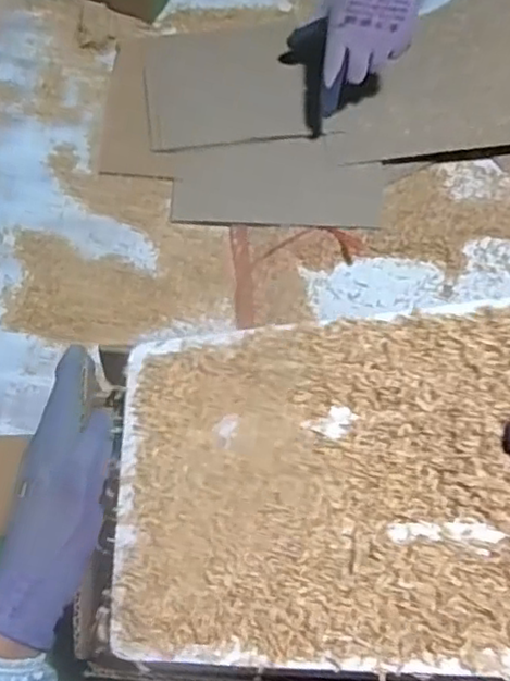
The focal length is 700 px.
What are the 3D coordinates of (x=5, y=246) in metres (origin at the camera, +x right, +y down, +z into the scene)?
(-0.288, -0.105, 0.788)

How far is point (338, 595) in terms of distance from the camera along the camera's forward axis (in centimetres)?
32.7

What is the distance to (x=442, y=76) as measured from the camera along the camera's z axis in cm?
95.8

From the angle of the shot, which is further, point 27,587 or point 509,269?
point 509,269

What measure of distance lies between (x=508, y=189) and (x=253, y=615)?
72.0 centimetres

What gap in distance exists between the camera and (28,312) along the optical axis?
2.475 ft

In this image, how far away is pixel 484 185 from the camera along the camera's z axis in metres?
0.913

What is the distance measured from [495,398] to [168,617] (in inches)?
7.50

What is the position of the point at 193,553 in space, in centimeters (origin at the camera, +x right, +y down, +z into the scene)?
(-3.3, 11.0, 35.0)

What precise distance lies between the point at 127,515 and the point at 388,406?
14.8cm

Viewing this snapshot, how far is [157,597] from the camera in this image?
338 millimetres

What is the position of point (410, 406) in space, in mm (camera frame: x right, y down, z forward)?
(75, 36, 369)

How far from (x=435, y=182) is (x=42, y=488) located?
2.214 ft

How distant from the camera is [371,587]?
327 millimetres

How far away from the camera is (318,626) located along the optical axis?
1.061ft

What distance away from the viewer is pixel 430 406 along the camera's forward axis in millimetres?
366

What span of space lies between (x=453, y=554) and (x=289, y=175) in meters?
0.609

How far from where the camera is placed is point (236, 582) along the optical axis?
339 mm

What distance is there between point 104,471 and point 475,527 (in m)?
0.192
